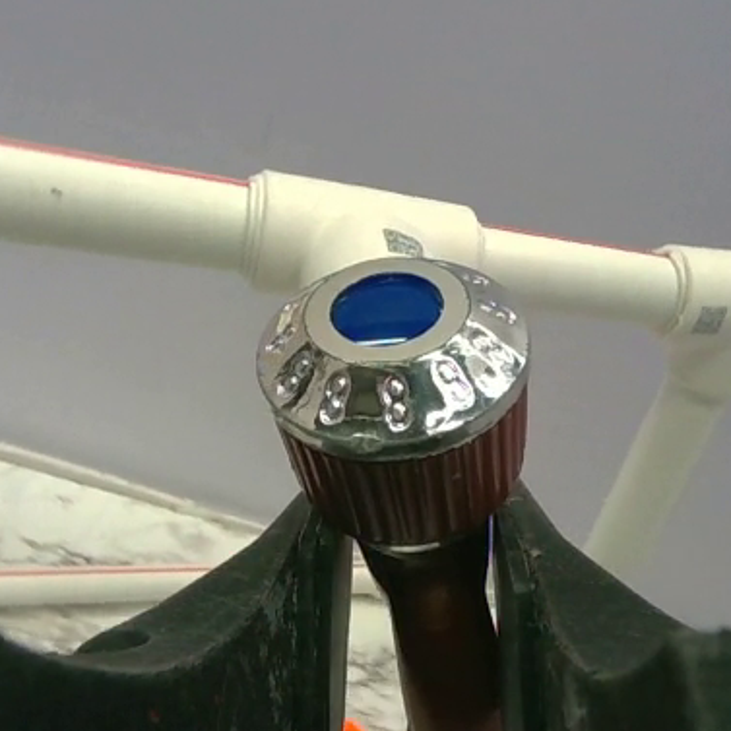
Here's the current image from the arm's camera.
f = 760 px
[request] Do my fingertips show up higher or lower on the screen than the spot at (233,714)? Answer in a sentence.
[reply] The fingertips are higher in the picture.
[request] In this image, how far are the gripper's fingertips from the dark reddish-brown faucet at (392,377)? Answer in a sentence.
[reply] Distance from the claw tips to the dark reddish-brown faucet at (392,377) is estimated at 0.051 meters.
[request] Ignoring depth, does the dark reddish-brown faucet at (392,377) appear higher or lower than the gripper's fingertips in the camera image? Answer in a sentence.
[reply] The dark reddish-brown faucet at (392,377) is higher in the camera image.
